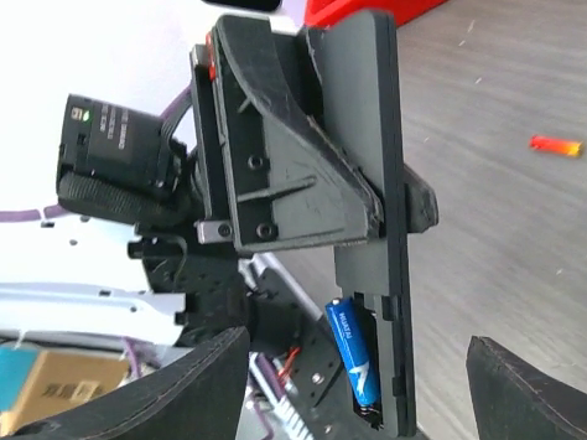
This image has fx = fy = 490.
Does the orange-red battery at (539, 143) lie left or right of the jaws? Right.
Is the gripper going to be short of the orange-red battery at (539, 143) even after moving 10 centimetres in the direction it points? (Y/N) Y.
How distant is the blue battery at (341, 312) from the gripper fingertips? 3.5 centimetres.
